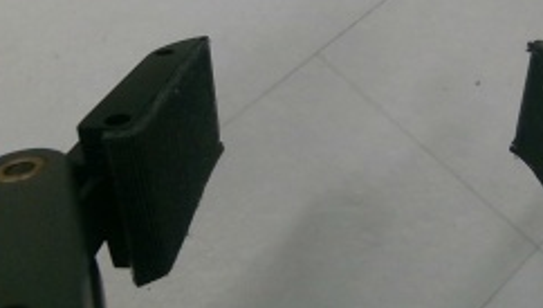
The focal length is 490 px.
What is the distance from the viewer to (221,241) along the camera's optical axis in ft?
0.481

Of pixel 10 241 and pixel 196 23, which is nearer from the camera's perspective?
pixel 10 241

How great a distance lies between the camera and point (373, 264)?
133mm

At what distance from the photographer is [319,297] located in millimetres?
133

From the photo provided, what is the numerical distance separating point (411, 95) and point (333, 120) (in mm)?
27

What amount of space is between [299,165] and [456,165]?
0.155ft

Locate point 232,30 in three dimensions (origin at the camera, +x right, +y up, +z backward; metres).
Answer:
(-0.014, 0.046, -0.180)

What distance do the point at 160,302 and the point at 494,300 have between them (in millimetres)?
90

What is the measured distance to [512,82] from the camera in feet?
0.479

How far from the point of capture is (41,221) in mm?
71

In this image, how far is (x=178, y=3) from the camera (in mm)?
192

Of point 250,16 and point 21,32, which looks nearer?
point 250,16

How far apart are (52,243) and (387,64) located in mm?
121

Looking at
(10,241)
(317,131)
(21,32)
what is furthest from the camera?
(21,32)

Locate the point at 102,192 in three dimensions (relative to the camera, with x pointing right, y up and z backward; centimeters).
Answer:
(-2.7, -0.6, -8.4)

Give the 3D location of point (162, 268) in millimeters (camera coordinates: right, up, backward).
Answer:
(-19, -20, -92)

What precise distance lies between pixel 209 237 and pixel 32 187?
7.6 cm

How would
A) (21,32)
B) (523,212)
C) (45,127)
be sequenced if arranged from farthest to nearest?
(21,32) > (45,127) > (523,212)

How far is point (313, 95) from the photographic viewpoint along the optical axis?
0.161 metres

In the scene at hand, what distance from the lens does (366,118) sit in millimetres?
152

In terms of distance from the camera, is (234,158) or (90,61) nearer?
(234,158)

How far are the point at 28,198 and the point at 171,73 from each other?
34 millimetres

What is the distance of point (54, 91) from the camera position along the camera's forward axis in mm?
185
